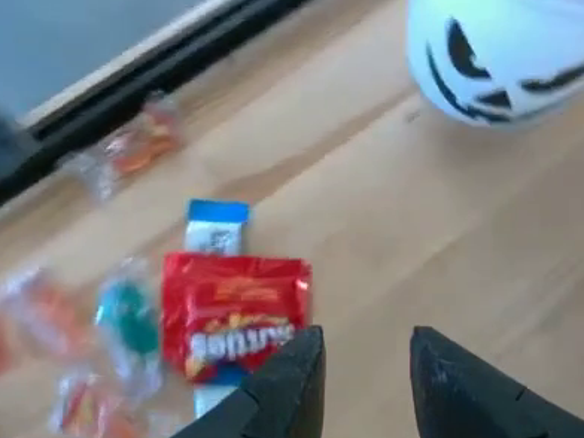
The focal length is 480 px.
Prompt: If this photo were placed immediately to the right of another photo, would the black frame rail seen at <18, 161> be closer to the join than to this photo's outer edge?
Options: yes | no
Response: yes

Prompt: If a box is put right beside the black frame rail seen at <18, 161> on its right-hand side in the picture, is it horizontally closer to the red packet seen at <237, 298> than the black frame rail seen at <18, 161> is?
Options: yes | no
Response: yes

